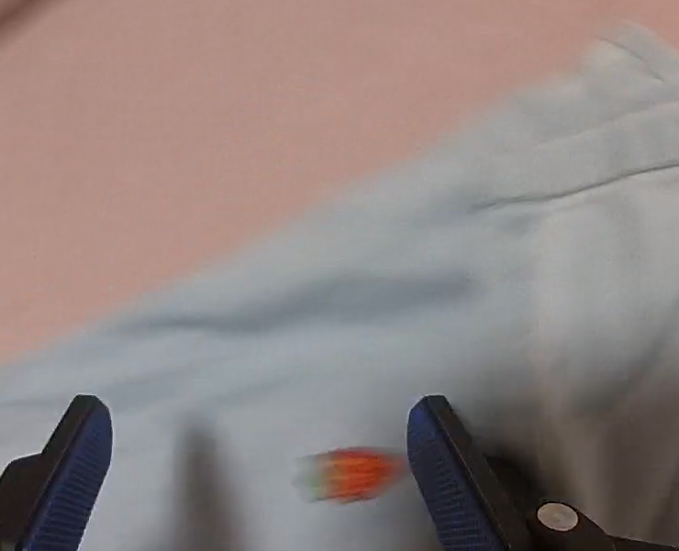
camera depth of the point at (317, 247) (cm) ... 14.7
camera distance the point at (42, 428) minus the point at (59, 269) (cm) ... -3.2
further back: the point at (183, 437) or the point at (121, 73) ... point at (121, 73)
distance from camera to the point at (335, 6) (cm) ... 20.7
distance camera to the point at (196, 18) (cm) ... 24.5
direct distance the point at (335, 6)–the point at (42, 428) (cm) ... 18.7
